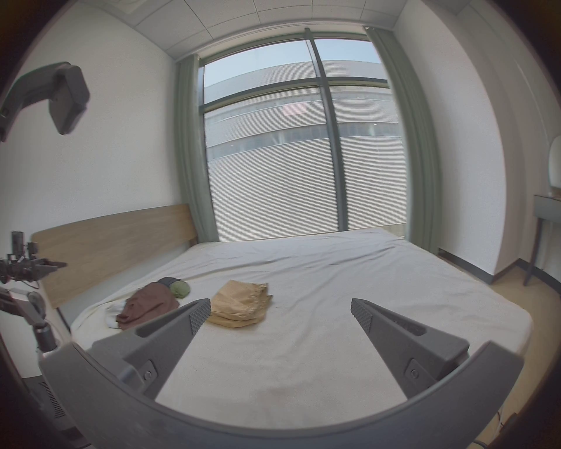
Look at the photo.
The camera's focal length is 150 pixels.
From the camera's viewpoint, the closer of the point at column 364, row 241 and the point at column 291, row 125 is the point at column 364, row 241.
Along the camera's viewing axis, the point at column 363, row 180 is 1.35 m out.
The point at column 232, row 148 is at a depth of 1.54 m.
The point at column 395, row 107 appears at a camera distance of 1.07 m.
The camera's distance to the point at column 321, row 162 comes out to 1.47 m.
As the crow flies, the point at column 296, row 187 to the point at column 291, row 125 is 0.68 m.
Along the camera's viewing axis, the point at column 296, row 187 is 1.54 m out.
